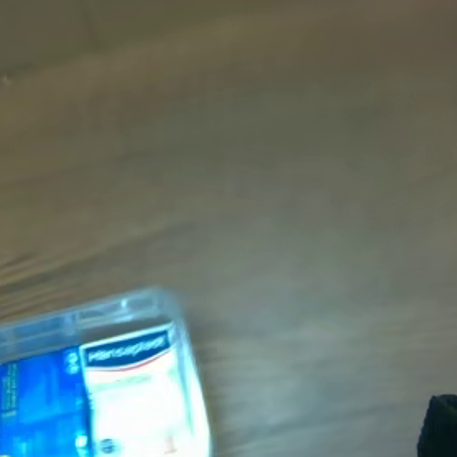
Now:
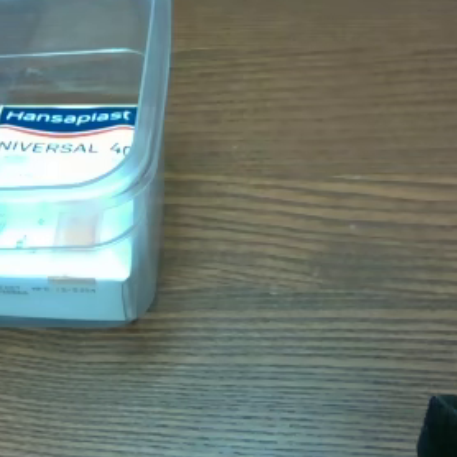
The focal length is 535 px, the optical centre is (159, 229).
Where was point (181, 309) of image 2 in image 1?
[226, 448]
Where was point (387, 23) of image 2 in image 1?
[307, 171]
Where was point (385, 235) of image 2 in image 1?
[331, 371]
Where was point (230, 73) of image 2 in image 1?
[209, 244]
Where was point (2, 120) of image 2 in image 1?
[87, 362]
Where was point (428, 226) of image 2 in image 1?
[354, 358]
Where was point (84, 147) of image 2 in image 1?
[147, 376]
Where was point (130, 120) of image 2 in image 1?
[166, 346]
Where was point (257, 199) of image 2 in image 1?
[251, 357]
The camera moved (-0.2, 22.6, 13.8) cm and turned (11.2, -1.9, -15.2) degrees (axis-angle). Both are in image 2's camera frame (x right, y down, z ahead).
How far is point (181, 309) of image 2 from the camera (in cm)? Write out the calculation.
Match in image 1: (226, 448)
Lens distortion: small
Corrected for the turn = (226, 448) rotated by (-11.2, 1.9, 15.2) degrees = (171, 597)
Parallax in y = 597 − 309 = 288 px
Pixels from centre = 597 − 229 = 368 px
Depth = (focal length × move down − pixels from centre × move ahead) / parallax = (535 × 22.6 − 368 × 13.8) / 288 = (12091 − 5078.4) / 288 = 7012.6 / 288 = 24.3 cm
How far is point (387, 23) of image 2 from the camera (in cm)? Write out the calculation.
Match in image 1: (307, 171)
Lens distortion: small
Corrected for the turn = (307, 171) rotated by (-11.2, 1.9, 15.2) degrees = (323, 319)
Parallax in y = 319 − 23 = 296 px
Pixels from centre = 319 − 229 = 90 px
Depth = (focal length × move down − pixels from centre × move ahead) / parallax = (535 × 22.6 − 90 × 13.8) / 296 = (12091 − 1242) / 296 = 10849 / 296 = 36.7 cm
